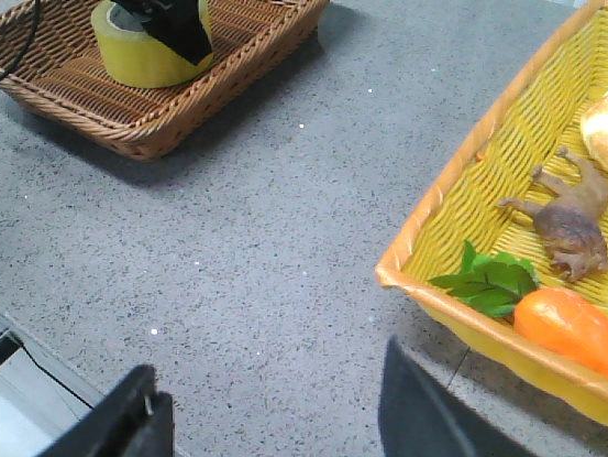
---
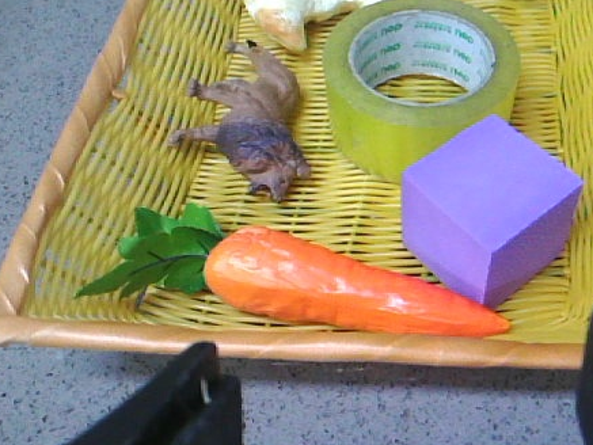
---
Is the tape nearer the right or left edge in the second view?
right
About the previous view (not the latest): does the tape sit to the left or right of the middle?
left
